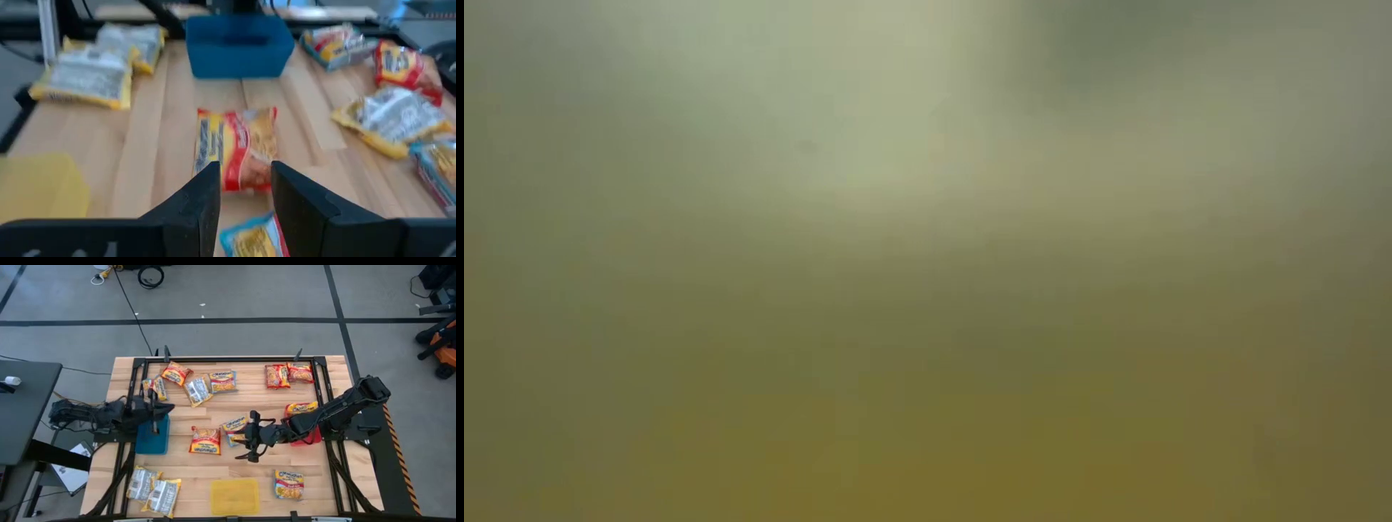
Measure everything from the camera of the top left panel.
Are my finger tips less than 80 mm off from the blue-edged packet at [248, 239]? (yes/no) no
Along the gripper's pointing direction, how far is the fingertip plane from the red-orange packet at [237, 146] (millimetres)? No need to be exact. 150 mm
